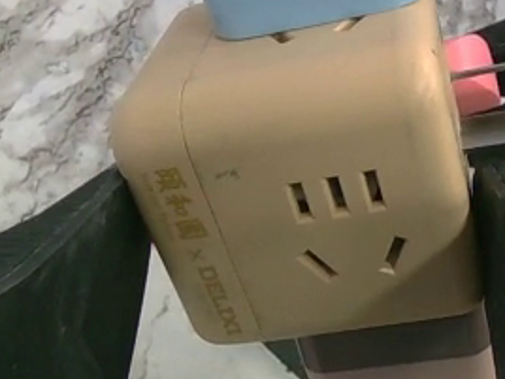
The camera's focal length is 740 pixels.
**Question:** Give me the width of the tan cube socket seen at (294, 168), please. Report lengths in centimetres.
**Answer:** 5.6cm

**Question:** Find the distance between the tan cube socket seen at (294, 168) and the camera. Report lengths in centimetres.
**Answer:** 12.3cm

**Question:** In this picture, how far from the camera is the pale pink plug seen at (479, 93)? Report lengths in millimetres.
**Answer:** 185mm

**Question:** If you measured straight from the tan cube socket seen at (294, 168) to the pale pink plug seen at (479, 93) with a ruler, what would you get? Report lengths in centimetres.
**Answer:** 7.5cm

